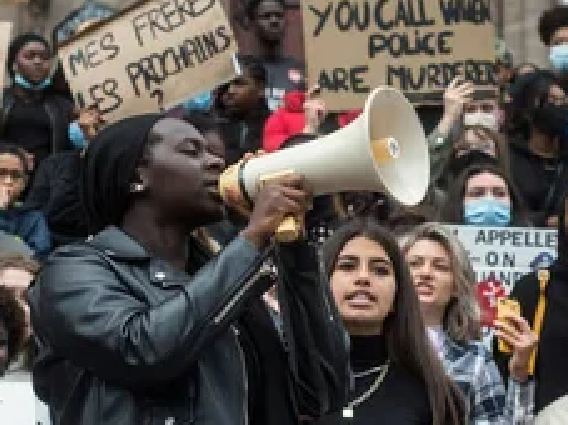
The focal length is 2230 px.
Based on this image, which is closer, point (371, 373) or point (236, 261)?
point (236, 261)

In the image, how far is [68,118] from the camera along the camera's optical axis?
1138 cm

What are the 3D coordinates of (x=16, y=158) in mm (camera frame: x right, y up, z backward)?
(-1190, 239, -9927)

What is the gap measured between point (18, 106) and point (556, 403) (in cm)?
529

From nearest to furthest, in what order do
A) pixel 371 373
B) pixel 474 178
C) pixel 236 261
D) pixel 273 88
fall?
pixel 236 261 → pixel 371 373 → pixel 474 178 → pixel 273 88

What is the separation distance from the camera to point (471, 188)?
30.3 ft

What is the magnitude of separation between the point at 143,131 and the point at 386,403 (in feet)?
4.81

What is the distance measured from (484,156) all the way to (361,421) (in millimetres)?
4330

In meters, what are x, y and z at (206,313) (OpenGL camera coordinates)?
(-0.14, -0.18, -4.02)

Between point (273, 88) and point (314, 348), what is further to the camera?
point (273, 88)

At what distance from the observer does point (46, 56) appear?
38.0ft

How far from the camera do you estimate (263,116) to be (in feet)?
37.8

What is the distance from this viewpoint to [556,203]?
10145mm

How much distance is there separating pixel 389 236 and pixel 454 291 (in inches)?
50.1

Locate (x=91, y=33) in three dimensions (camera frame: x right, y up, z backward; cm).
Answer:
(-88, 82, -1025)

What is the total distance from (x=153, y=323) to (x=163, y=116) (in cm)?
55

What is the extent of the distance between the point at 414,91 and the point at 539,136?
0.78 m

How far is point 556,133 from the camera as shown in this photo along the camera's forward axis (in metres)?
10.6

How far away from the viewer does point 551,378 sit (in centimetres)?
772

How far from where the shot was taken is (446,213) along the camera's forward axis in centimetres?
939

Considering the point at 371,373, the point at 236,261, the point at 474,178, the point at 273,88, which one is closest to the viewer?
the point at 236,261

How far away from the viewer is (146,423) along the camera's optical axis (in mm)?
4105

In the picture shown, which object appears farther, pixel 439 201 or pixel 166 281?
pixel 439 201
